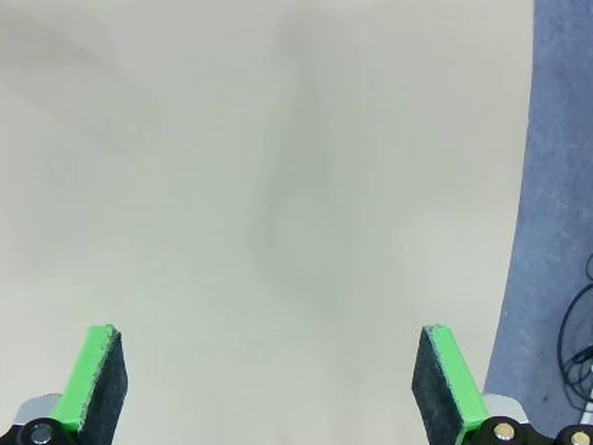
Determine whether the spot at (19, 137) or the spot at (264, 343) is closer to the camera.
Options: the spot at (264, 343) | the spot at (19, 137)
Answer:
the spot at (19, 137)
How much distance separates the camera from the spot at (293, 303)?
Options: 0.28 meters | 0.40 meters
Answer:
0.40 meters
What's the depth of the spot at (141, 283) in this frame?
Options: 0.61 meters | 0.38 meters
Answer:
0.38 meters
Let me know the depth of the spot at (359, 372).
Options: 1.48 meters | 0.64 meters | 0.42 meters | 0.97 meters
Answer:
0.42 meters
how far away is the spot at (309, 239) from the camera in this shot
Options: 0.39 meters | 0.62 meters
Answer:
0.39 meters
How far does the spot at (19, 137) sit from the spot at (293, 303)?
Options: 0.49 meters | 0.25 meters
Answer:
0.25 meters
